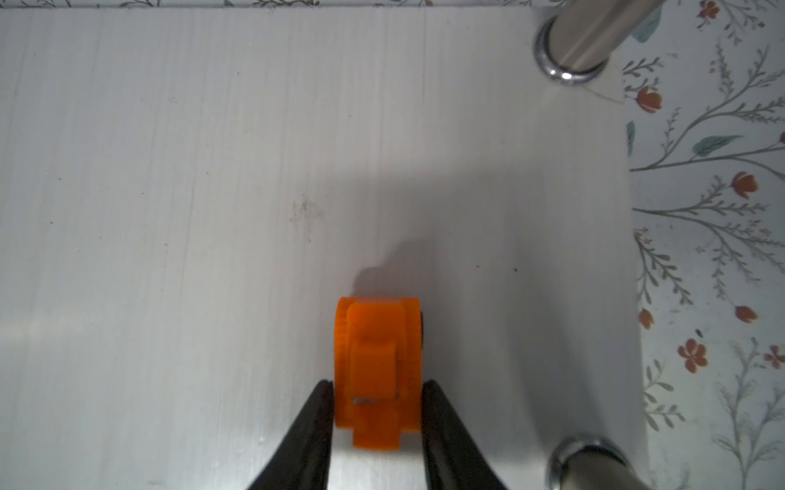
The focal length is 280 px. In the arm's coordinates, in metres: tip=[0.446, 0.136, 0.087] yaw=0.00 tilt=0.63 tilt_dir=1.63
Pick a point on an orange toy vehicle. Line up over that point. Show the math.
Orange toy vehicle: at (378, 360)
Where the gripper would land: (375, 395)
Gap right in the image ≈ 0.002 m
Gap up in the image ≈ 0.017 m
Image right, in the arm's axes = (cos(yaw), sin(yaw)) = (cos(0.00), sin(0.00)) = (1.000, 0.000)
Image up, in the arm's axes = (-sin(yaw), cos(yaw)) = (0.000, 1.000)
Move = gap right * image right + gap up * image up = 0.002 * (1.000, 0.000) + 0.017 * (0.000, 1.000) = (0.002, 0.017) m
New position = tip + move = (0.446, 0.136) + (0.002, 0.017) = (0.448, 0.153) m
Distance to move = sqrt(0.002^2 + 0.017^2) = 0.017 m
Already lined up (within 0.02 m)? 0.017 < 0.02, so yes
